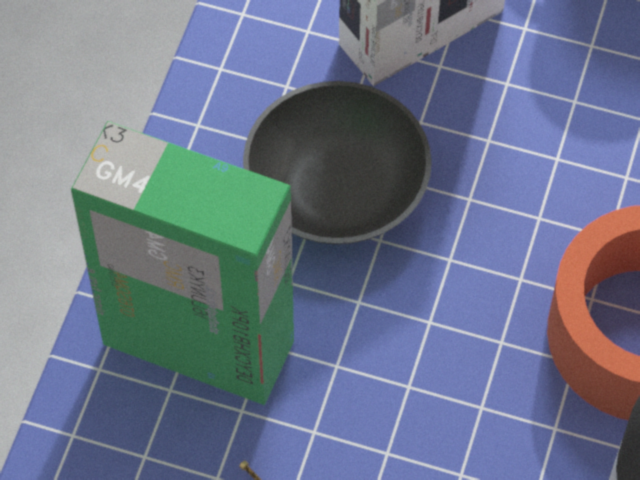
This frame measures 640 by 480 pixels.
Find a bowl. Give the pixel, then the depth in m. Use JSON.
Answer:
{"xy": [342, 159], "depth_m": 1.169}

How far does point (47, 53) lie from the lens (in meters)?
2.198

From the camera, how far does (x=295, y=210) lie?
1.152 m

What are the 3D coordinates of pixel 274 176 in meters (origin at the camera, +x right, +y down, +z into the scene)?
(-0.025, -0.035, 1.158)

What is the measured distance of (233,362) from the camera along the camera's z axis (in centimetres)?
106.9

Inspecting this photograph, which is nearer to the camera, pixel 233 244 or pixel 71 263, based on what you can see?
pixel 233 244

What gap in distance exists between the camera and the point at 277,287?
3.365ft

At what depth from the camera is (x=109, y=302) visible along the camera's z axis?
1066 millimetres

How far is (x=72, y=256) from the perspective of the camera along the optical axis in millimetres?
2083

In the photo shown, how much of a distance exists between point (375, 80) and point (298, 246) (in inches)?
4.44

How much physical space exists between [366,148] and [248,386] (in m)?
0.165

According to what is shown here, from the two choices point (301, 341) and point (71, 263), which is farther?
point (71, 263)

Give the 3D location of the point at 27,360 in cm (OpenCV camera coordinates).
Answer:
(-28.3, 11.7, 202.9)

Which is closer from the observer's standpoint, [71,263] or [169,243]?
[169,243]

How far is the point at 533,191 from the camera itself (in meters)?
1.164

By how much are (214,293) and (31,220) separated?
112.2 cm

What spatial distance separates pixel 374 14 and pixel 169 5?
1115 mm

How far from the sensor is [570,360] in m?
1.086
